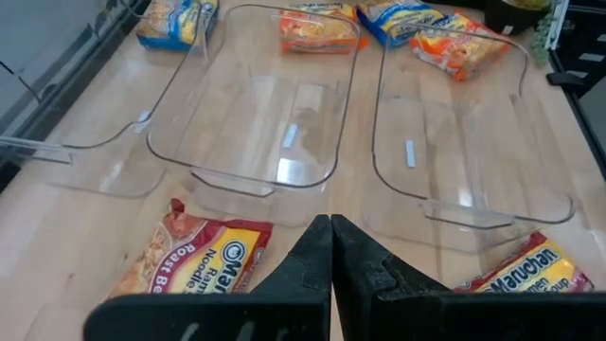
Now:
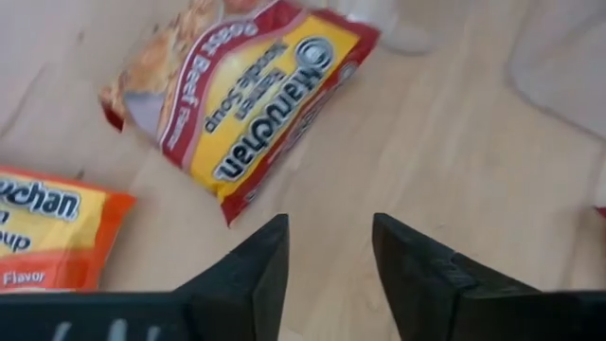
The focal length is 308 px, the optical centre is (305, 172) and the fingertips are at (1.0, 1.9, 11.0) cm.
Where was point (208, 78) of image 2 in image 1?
[168, 288]
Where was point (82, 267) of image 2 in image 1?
out of view
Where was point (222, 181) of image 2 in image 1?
out of view
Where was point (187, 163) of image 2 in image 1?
out of view
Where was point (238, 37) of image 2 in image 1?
[183, 255]
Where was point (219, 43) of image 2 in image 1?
[172, 263]
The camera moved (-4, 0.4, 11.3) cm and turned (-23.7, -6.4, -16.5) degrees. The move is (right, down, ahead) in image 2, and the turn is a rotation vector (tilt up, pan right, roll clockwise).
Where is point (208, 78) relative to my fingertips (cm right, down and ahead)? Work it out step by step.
In image 1: (168, 288)
Lens distortion: small
With the camera's turn undone = (168, 288) rotated by (23.7, 6.4, 16.5) degrees = (205, 120)
Parallax in y = 120 - 78 = 42 px
Pixels from centre = 120 - 172 = -52 px
Depth = (focal length * move down - pixels from centre * move ahead) / parallax = (308 * 0.4 - (-52) * 11.3) / 42 = (123.2 - (-587.6)) / 42 = 710.8 / 42 = 16.9 cm
Right of the camera = (x - centre x) * depth / focal length = (208 - 305) * 16.9 / 308 = -5.3 cm
Down from the camera = (y - centre y) * depth / focal length = (78 - 172) * 16.9 / 308 = -5.2 cm
Offset = (right, down, depth) - fingertips = (-5.3, -5.2, 16.9) - (1.0, 1.9, 11.0) = (-6.3, -7.1, 5.9) cm
Would closing now pinch that exact spot? no
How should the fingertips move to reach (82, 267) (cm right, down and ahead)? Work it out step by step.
In image 1: out of view, so can't triangulate
Estimated depth: about 15.5 cm
Right of the camera: about -11.4 cm
Down from the camera: about 4.8 cm
Offset = (right, down, depth) - fingertips = (-11.4, 4.8, 15.5) - (1.0, 1.9, 11.0) = (-12.4, 2.9, 4.5) cm
Would closing now pinch that exact spot? no
